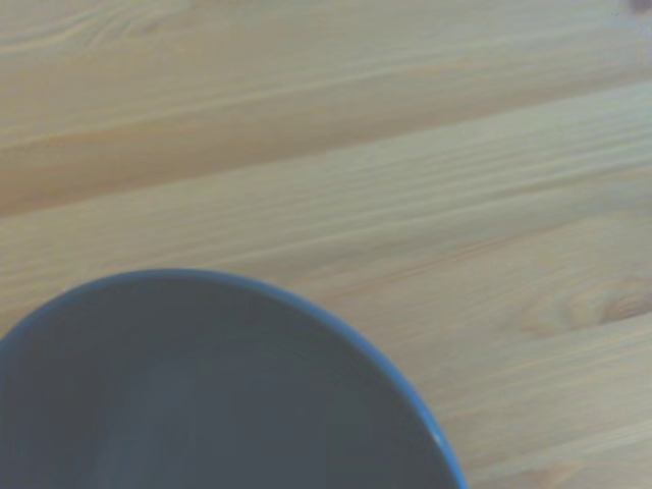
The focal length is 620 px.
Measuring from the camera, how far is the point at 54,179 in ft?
0.916

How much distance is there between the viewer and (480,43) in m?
0.316

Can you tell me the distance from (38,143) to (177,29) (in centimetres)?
8.7

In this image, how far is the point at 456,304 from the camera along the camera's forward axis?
26.6 cm

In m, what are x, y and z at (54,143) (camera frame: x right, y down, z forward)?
(-0.122, -0.047, 0.286)

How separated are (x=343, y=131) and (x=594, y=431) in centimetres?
16.8

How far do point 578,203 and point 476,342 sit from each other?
0.275 feet

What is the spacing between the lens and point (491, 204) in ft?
0.933

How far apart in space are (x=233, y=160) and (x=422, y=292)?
104 mm

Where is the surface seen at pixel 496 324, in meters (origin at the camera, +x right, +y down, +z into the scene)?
(0.072, 0.032, 0.264)

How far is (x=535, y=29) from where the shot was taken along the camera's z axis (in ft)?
1.052

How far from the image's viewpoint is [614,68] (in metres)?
0.314

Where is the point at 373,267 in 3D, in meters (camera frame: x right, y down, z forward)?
(0.021, 0.009, 0.270)

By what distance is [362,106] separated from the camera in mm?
301

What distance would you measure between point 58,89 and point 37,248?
0.080 meters

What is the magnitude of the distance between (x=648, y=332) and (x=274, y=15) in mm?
226

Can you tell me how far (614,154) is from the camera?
0.974ft

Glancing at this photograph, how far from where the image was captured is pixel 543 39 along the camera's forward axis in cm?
31.9
